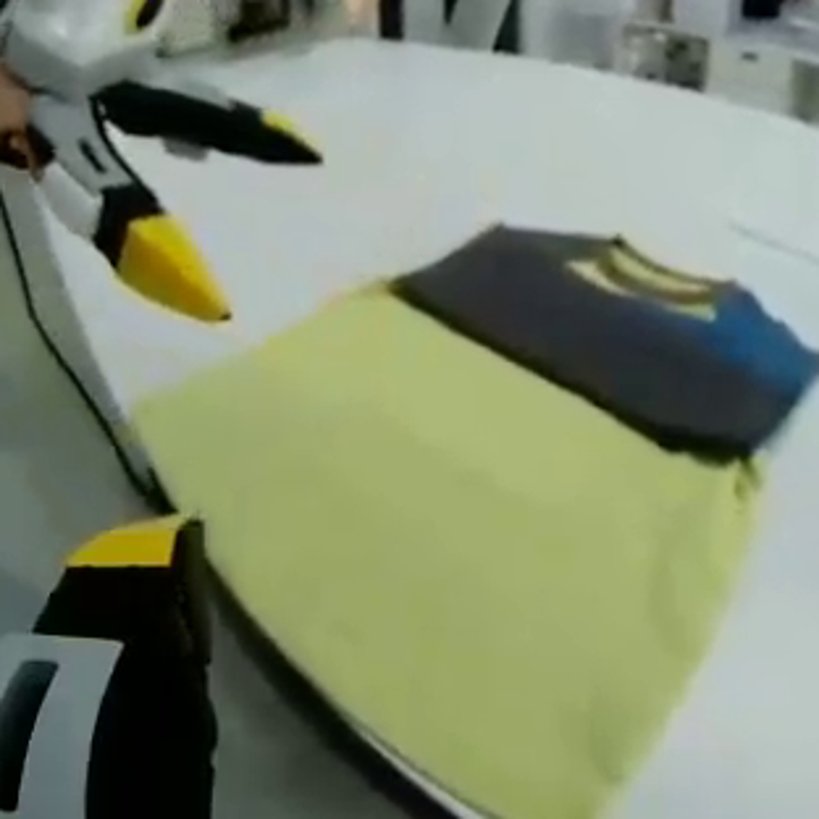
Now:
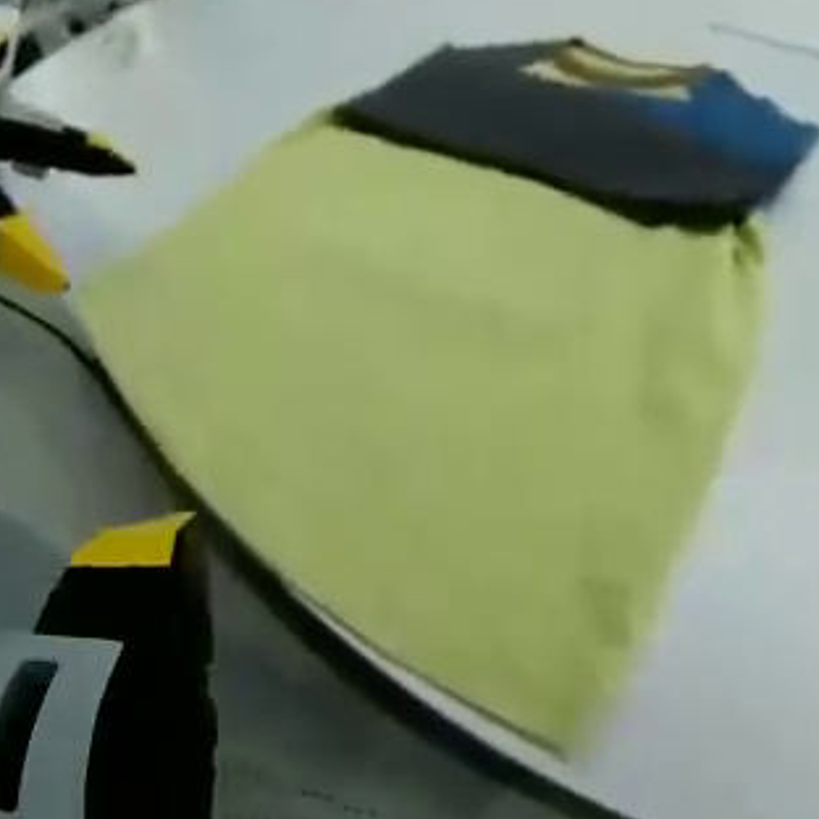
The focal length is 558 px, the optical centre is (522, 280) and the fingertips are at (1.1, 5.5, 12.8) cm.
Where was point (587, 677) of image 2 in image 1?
[586, 803]
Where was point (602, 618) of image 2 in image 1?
[600, 758]
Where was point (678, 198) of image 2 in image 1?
[696, 428]
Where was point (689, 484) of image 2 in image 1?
[680, 665]
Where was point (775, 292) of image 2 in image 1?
[768, 516]
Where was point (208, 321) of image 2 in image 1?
[271, 476]
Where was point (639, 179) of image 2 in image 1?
[663, 404]
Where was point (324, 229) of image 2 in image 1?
[381, 407]
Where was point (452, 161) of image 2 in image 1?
[499, 357]
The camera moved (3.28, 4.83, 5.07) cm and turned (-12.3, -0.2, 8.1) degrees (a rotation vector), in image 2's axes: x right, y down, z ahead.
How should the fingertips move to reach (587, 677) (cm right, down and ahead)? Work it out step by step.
In image 1: (586, 803)
Lens distortion: too large to triangulate
Depth by eye ≈ 14.0 cm
Right of the camera ≈ 2.0 cm
Down from the camera ≈ 12.3 cm
From the fingertips = (right, down, depth) − fingertips = (2.0, 12.3, 14.0) − (1.1, 5.5, 12.8) = (0.9, 6.8, 1.2) cm
If I closed now, would that point be between the fingertips? no
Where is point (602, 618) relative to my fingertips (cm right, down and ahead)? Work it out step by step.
In image 1: (600, 758)
Lens distortion: too large to triangulate
Depth by eye ≈ 15.4 cm
Right of the camera ≈ 2.6 cm
Down from the camera ≈ 10.9 cm
From the fingertips = (right, down, depth) − fingertips = (2.6, 10.9, 15.4) − (1.1, 5.5, 12.8) = (1.5, 5.4, 2.6) cm
If I closed now, would that point be between the fingertips? no
